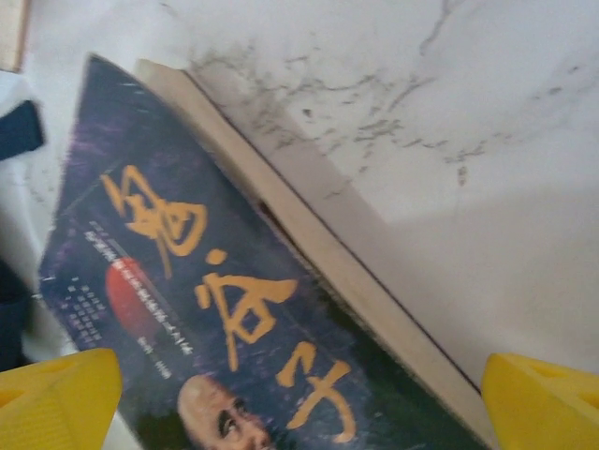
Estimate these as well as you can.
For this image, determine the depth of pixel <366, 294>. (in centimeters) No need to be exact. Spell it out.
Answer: eleven centimetres
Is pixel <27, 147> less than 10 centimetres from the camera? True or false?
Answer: false
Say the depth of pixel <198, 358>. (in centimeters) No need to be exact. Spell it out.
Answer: fourteen centimetres
